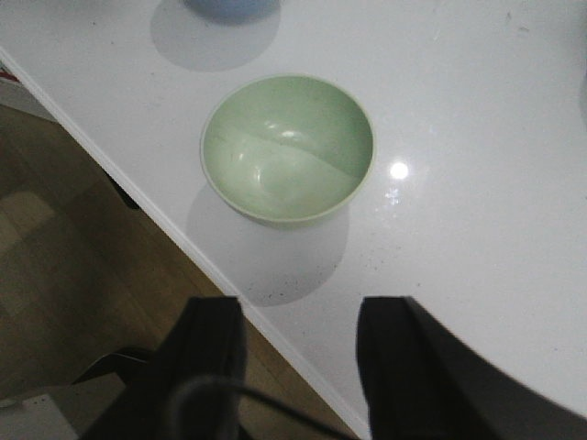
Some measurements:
1. Work out how far the point at (443, 201) is from the point at (407, 114). (Unit: inches)
3.7 inches
2. Next: the point at (71, 258) or the point at (55, 93), which is closer to the camera?
The point at (55, 93)
3. Can you tell how far the point at (175, 81) is from the camera in inches?
17.6 inches
